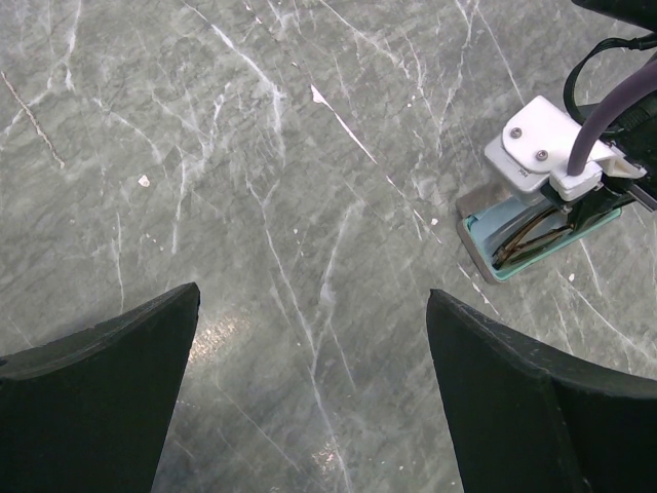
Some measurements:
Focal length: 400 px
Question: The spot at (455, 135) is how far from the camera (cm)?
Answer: 40 centimetres

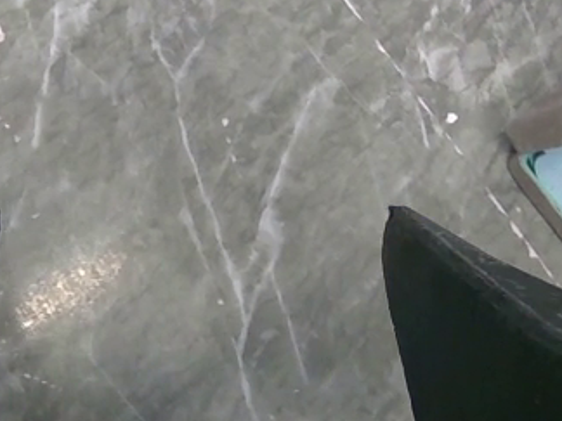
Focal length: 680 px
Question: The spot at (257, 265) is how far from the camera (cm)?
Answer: 36 centimetres

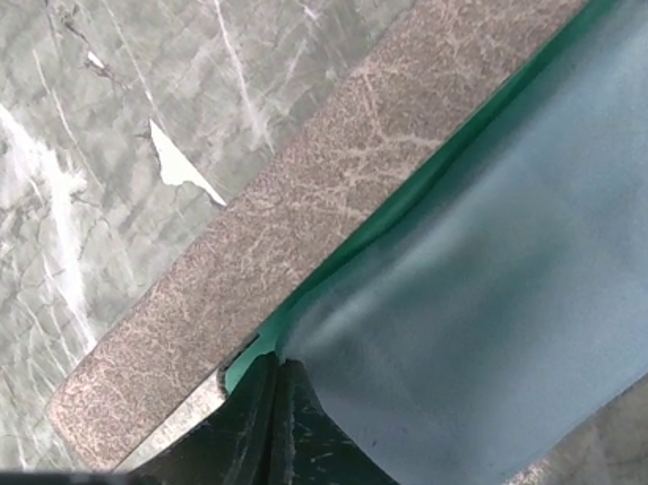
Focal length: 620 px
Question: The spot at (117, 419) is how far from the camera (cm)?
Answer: 10 centimetres

